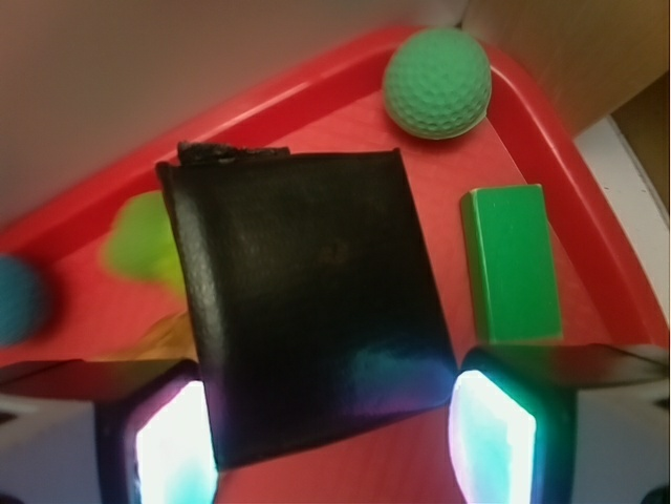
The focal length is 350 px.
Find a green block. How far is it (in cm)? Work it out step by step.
Location: (509, 249)
Opposite edges: (468, 269), (553, 258)
Apparent span = √((553 - 468)² + (269 - 258)²) = 86 px
Physical span ≈ 3.2 cm
Distance from the camera = focal length × physical span / apparent span = 350 × 3.2 / 86 = 13.0 cm
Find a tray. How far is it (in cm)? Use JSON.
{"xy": [325, 105], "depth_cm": 15.3}
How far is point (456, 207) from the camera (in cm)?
15.0
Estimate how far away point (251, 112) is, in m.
0.142
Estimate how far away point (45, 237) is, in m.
0.146
